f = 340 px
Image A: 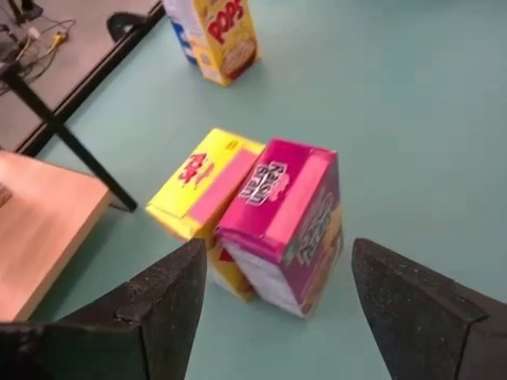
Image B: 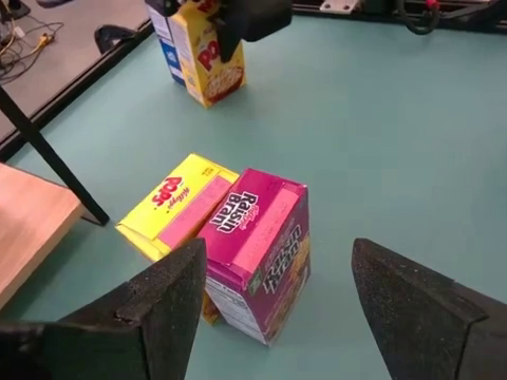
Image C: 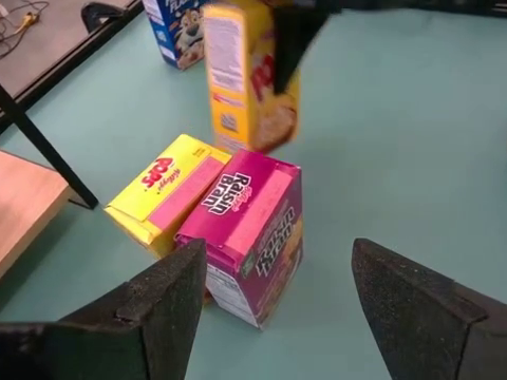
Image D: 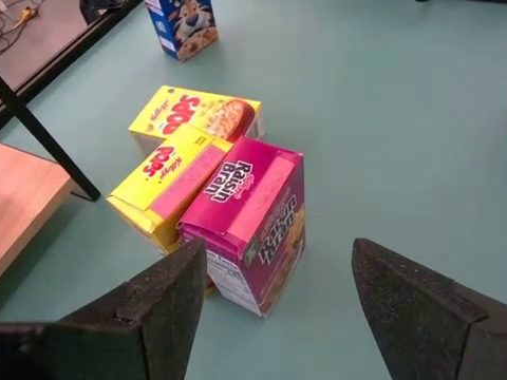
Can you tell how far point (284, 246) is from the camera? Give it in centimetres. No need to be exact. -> approx. 23 centimetres
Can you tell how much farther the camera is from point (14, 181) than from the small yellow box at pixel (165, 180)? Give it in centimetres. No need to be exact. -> approx. 12 centimetres
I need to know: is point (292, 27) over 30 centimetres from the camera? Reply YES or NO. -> YES
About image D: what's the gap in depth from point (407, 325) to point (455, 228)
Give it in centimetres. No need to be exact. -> approx. 21 centimetres
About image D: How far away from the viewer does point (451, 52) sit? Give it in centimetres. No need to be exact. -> approx. 41 centimetres
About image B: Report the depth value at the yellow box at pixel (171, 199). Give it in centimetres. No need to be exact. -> approx. 21 centimetres
